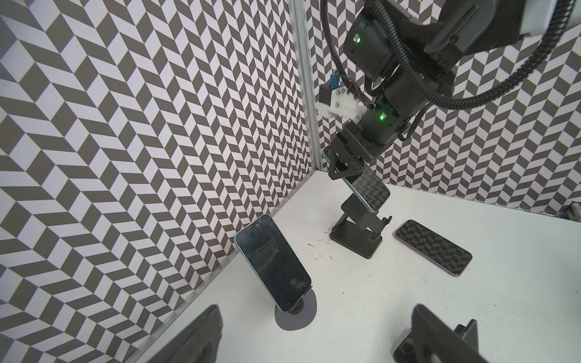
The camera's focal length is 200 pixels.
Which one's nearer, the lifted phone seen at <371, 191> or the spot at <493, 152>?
lifted phone seen at <371, 191>
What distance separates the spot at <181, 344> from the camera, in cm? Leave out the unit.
6.8
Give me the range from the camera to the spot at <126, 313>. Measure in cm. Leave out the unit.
37.2
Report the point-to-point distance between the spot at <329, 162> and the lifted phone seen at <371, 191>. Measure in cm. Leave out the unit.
9.4
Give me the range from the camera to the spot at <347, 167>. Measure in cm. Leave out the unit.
35.5
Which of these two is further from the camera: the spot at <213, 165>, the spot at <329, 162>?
spot at <213, 165>
